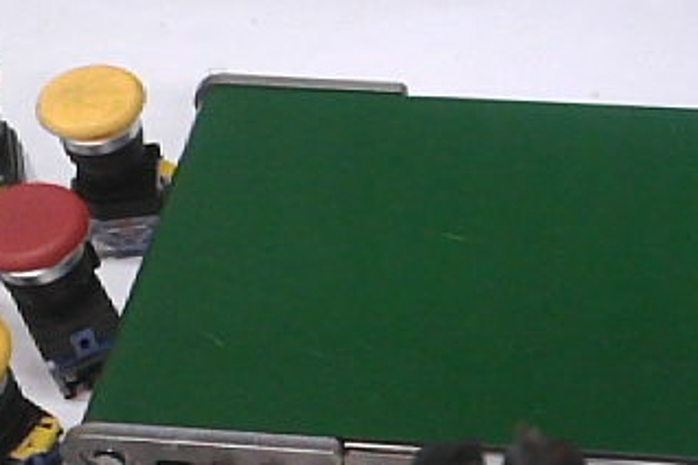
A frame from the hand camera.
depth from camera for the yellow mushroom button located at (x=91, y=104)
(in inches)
15.3 inches

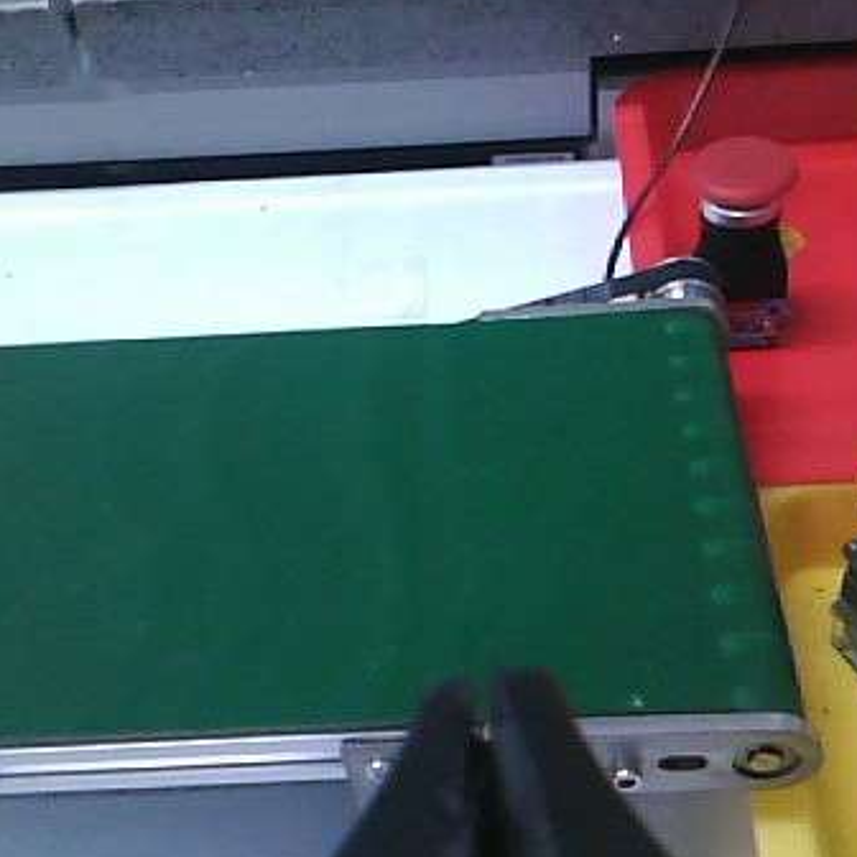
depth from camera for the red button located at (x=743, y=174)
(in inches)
17.2 inches

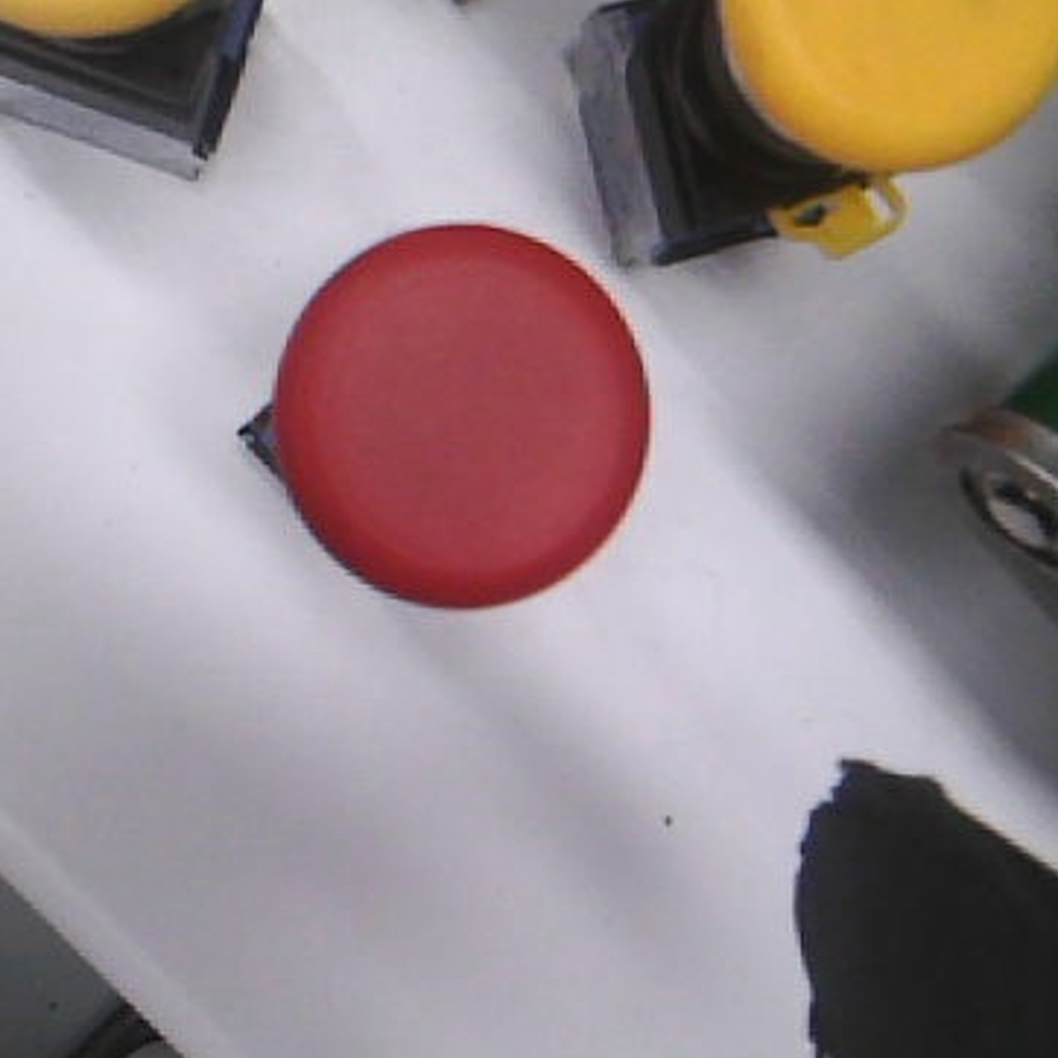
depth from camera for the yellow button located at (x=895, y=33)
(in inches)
5.8 inches

